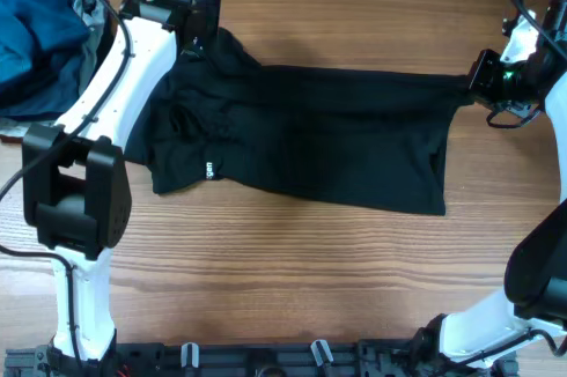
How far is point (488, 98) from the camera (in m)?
0.749
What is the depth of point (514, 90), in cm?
69.6
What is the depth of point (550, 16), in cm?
66.1
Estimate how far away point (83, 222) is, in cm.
52.5
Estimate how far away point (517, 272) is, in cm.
50.3
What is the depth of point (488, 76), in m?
0.745
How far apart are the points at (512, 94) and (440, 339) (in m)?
0.338
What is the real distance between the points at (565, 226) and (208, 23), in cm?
54.5
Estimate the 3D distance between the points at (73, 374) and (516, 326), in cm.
53.2
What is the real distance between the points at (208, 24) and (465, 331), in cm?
54.5
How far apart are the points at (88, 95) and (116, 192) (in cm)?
10.5
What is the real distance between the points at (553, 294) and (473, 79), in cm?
36.4
